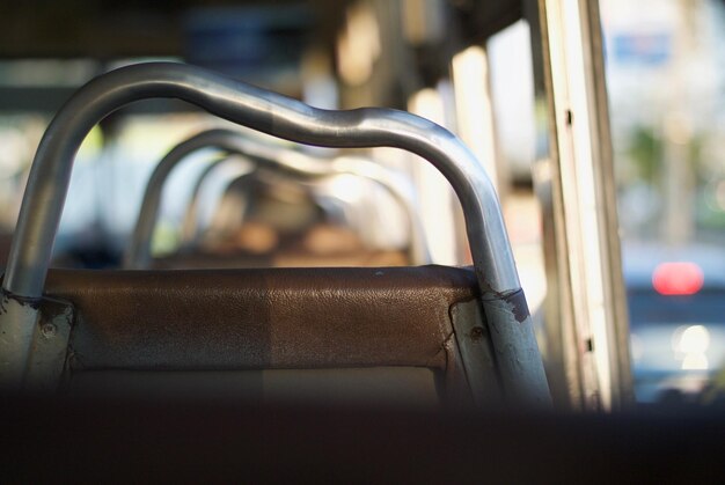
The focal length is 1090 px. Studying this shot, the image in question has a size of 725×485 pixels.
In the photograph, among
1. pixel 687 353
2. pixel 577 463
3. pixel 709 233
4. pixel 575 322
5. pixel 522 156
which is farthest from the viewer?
pixel 709 233

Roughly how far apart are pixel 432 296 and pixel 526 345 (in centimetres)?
12

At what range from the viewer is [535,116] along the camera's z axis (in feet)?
7.67

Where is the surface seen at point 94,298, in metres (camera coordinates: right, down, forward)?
(-0.30, 0.06, 1.22)

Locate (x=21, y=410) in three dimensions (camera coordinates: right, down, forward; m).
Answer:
(-0.20, 0.10, 0.65)

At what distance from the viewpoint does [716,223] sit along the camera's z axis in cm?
2502

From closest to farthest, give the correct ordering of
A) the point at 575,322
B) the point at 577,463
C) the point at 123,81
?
the point at 577,463
the point at 123,81
the point at 575,322

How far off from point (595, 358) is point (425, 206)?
309 centimetres

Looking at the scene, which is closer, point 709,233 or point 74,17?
point 74,17

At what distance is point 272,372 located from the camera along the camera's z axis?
48.8 inches

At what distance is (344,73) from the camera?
13641mm

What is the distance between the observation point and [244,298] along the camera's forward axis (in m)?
1.24

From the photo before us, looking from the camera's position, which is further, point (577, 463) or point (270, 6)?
point (270, 6)

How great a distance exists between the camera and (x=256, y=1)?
12.1 m

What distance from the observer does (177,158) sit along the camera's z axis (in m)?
2.57

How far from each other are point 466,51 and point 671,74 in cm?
1936

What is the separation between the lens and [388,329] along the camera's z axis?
125cm

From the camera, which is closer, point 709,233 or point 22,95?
point 22,95

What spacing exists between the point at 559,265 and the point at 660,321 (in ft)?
14.9

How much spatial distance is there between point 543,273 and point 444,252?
2.20m

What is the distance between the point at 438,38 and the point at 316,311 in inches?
119

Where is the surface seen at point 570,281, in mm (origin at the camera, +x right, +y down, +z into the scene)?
(431, 82, 2250)

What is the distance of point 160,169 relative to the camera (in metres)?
2.55
